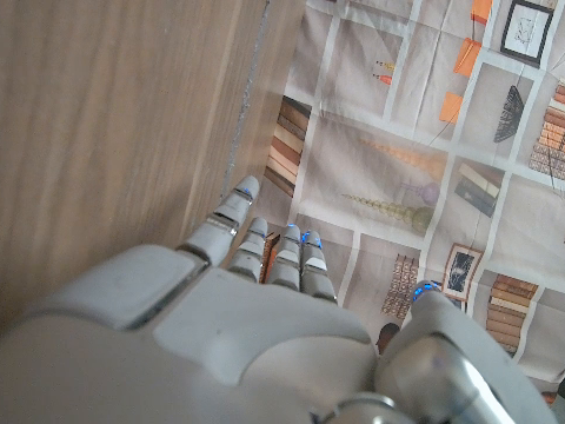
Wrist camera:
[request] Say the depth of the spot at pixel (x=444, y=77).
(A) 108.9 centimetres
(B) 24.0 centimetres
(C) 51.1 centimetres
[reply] C
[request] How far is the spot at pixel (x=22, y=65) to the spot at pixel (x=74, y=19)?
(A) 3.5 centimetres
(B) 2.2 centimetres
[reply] B
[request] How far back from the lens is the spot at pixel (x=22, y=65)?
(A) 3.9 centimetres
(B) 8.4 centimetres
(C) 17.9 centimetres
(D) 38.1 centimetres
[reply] B
